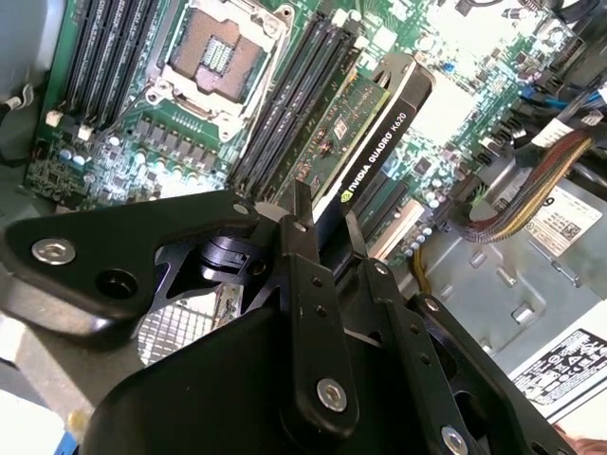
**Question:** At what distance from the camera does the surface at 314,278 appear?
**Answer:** 9.2 centimetres

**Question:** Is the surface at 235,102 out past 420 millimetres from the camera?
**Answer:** no

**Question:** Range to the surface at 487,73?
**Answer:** 28.0 centimetres

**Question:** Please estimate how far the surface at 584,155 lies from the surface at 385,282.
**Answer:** 21.7 centimetres

